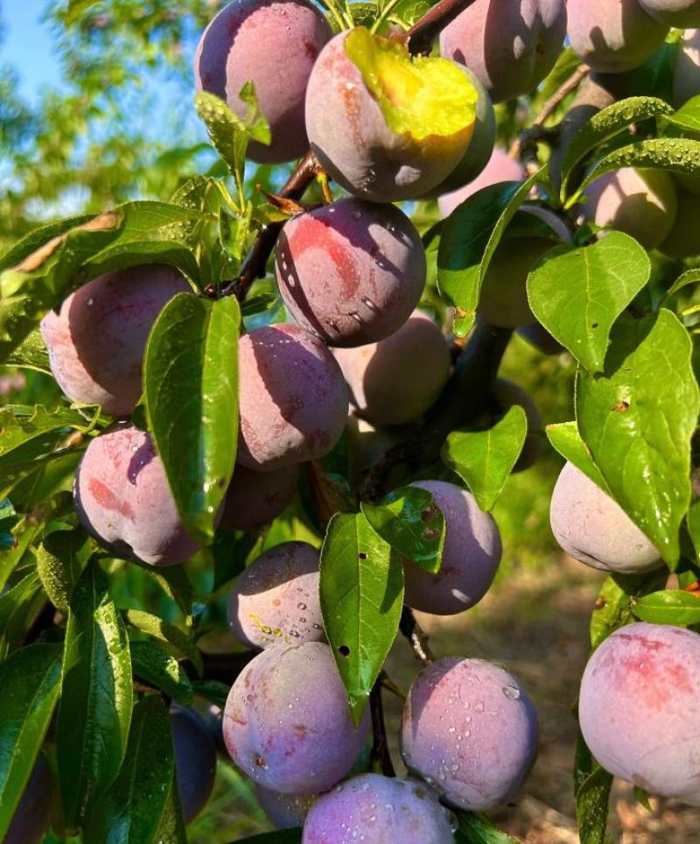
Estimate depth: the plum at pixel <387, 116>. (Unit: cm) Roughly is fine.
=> 36cm
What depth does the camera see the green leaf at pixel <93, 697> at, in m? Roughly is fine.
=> 0.40m
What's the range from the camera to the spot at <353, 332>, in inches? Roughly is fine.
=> 16in
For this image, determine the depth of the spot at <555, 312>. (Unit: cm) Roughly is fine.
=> 39cm
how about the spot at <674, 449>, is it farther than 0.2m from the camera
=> yes
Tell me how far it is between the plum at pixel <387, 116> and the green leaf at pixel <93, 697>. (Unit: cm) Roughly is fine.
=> 20cm
